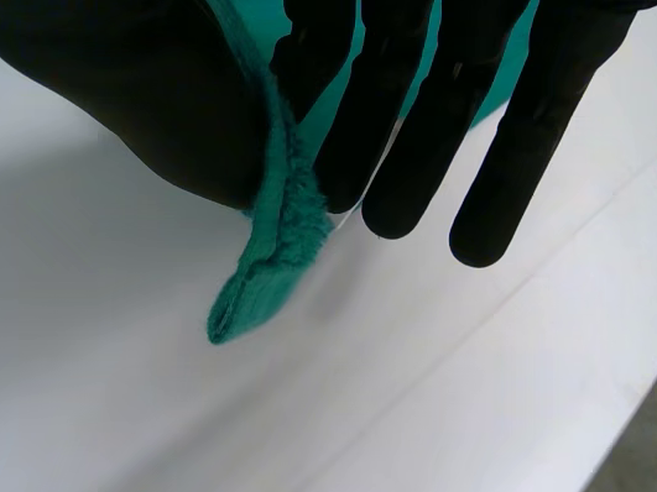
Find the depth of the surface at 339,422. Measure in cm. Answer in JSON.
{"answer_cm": 21.5}
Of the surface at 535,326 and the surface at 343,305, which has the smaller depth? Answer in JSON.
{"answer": "surface at 343,305"}
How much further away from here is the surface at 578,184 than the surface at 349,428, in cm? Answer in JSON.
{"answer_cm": 11.1}
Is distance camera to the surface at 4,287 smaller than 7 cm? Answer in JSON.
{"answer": false}
